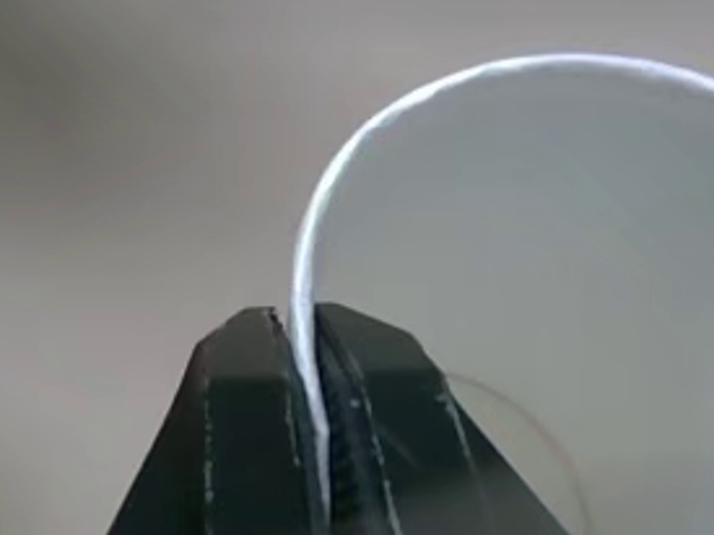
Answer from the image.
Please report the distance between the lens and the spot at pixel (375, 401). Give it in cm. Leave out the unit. 7.5
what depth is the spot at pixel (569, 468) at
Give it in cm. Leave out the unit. 15.2
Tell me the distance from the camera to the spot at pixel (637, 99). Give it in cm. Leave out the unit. 11.1
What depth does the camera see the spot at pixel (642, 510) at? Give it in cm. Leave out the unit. 14.6
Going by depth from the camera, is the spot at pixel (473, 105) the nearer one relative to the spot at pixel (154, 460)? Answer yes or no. No.
